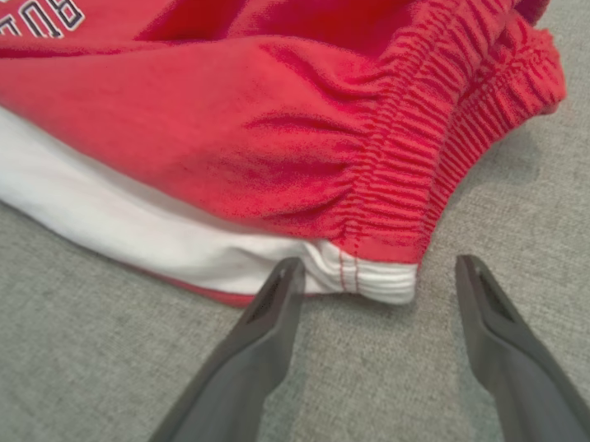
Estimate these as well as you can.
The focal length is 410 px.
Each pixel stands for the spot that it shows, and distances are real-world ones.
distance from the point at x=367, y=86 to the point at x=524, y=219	0.065 m
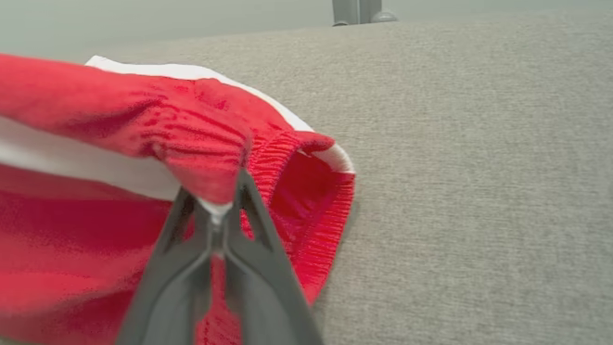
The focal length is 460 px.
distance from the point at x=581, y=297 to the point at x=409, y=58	0.193 m
